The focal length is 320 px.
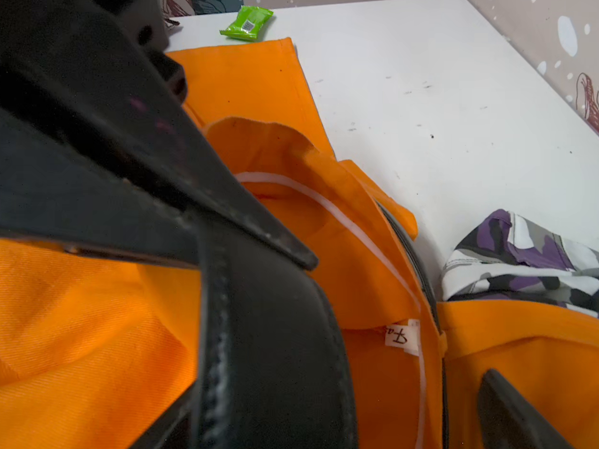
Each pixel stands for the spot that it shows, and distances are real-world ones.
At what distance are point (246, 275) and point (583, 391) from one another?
25.3cm

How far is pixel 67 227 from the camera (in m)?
0.07

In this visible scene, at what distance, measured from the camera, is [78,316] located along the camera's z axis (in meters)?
0.24

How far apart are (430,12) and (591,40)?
0.893 ft

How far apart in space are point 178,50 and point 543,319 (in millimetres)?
523

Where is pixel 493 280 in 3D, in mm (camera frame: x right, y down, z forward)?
(160, 43, 245)

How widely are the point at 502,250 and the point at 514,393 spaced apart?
0.914 ft

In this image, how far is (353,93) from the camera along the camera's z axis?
44.7 cm

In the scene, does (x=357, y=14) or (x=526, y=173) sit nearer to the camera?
(x=526, y=173)

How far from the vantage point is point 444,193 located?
366 mm

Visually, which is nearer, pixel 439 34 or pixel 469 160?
pixel 469 160

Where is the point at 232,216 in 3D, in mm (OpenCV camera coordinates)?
(-16, -2, 87)

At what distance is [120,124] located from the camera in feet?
0.25

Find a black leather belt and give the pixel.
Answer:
(271,356)

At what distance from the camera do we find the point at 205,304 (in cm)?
6.6

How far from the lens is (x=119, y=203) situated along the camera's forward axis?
2.99 inches

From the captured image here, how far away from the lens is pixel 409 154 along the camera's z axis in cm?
39.4

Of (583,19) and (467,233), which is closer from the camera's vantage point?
(467,233)
